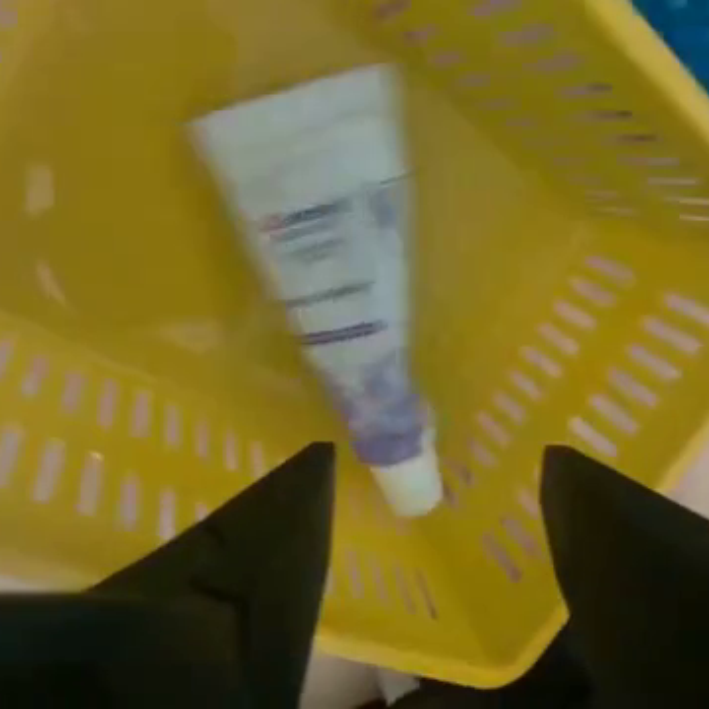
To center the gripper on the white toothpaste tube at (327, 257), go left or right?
I'd say left.
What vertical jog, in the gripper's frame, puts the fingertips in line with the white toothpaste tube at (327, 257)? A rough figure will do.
About 3 cm up.
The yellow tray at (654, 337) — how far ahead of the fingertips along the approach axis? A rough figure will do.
Around 4 cm forward.
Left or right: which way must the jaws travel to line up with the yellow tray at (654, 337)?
Right, I think.
